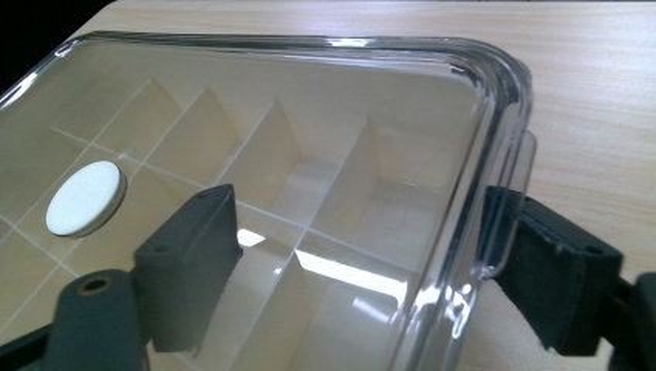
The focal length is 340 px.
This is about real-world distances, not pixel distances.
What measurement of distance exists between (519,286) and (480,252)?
0.011m

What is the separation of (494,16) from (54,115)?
0.327 meters

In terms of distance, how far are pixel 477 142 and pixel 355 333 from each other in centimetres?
10.2

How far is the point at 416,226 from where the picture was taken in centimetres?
17.3

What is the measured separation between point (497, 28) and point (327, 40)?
15.5 centimetres

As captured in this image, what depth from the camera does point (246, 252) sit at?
0.191 metres

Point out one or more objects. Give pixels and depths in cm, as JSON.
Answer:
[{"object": "disc", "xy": [84, 200], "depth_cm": 13.4}]

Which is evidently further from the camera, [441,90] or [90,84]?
[90,84]

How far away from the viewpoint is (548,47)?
220mm

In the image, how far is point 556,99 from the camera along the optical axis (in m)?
0.197

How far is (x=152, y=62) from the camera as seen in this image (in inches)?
8.67

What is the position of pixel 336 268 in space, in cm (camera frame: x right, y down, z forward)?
(0.5, 4.1, 16.8)

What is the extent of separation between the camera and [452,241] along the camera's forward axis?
0.086 m

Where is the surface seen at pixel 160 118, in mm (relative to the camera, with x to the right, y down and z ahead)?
(-121, -50, 244)

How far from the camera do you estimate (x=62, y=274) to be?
163mm

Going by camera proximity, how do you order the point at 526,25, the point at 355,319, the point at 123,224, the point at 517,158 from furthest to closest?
the point at 526,25
the point at 123,224
the point at 355,319
the point at 517,158

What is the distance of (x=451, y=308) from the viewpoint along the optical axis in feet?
0.260

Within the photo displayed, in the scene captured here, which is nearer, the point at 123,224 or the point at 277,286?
the point at 277,286
